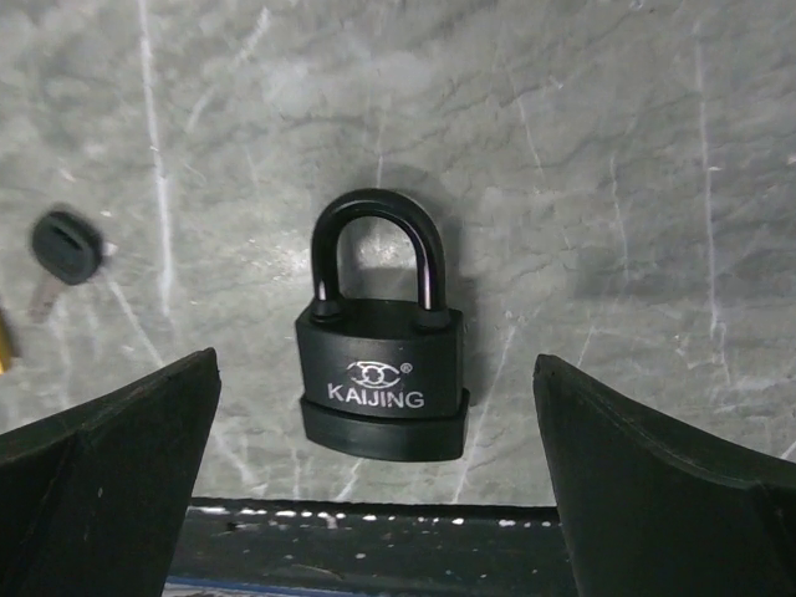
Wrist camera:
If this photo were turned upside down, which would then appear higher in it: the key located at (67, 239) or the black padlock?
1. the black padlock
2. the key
1

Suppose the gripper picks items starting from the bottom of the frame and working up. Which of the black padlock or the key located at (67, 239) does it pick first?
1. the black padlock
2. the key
1

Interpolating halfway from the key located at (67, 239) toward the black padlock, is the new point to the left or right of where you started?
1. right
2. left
1

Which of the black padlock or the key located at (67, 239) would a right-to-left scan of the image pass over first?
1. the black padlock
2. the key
1

